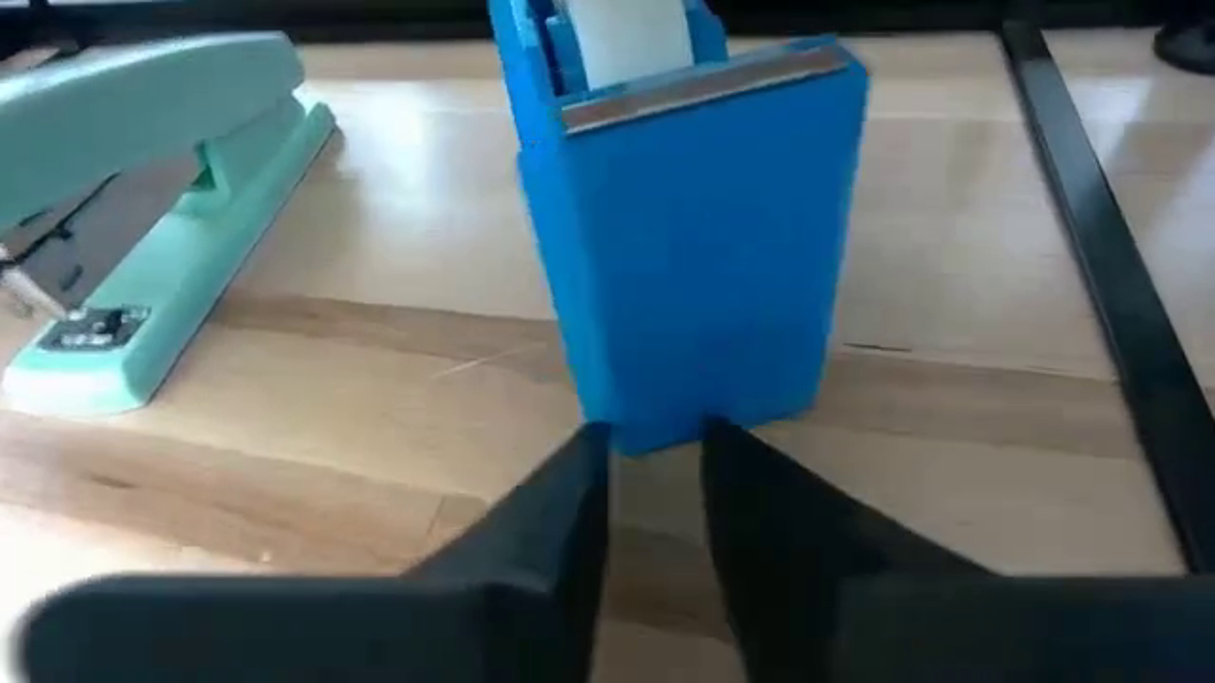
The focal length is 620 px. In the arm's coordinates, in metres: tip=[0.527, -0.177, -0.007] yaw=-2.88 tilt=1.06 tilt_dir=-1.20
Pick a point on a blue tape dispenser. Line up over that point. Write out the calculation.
Blue tape dispenser: at (693, 226)
Where the gripper would land: (666, 446)
Gap right in the picture: about 0.008 m
Gap up in the picture: about 0.011 m
Picture right, in the arm's axes = (cos(yaw), sin(yaw)) = (cos(-2.88), sin(-2.88)) = (-0.966, -0.259)
Picture up, in the arm's axes = (-sin(yaw), cos(yaw)) = (0.259, -0.966)
Move = gap right * picture right + gap up * picture up = 0.008 * (-0.966, -0.259) + 0.011 * (0.259, -0.966) = (-0.005, -0.013) m
Target = tip + move = (0.527, -0.177) + (-0.005, -0.013) = (0.522, -0.190) m
Length of the move = sqrt((-0.005)^2 + (-0.013)^2) = 0.014 m
Lined up already (within 0.02 m)? 0.014 < 0.02, so yes
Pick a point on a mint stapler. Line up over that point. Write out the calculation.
Mint stapler: at (154, 209)
Where the gripper would land: (666, 446)
Gap right in the picture: about -0.119 m
Gap up in the picture: about 0.064 m
Picture right, in the arm's axes = (cos(yaw), sin(yaw)) = (cos(-2.88), sin(-2.88)) = (-0.966, -0.259)
Picture up, in the arm's axes = (-sin(yaw), cos(yaw)) = (0.259, -0.966)
Move = gap right * picture right + gap up * picture up = -0.119 * (-0.966, -0.259) + 0.064 * (0.259, -0.966) = (0.132, -0.031) m
Target = tip + move = (0.527, -0.177) + (0.132, -0.031) = (0.659, -0.208) m
Length of the move = sqrt(0.132^2 + (-0.031)^2) = 0.136 m
Lined up already (within 0.02 m)? 0.136 >= 0.02, so no
